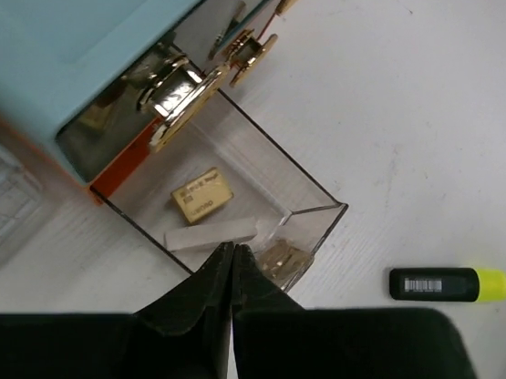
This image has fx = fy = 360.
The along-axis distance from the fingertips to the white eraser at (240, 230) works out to 5.4 centimetres.
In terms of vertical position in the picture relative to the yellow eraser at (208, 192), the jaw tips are further down.
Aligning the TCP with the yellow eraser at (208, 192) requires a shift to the left.
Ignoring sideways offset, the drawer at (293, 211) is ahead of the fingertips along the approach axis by 7.9 centimetres.
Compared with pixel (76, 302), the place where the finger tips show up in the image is higher.
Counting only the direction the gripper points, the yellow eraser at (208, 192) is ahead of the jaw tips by 6.4 centimetres.
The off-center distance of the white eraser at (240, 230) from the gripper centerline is 0.2 centimetres to the right.
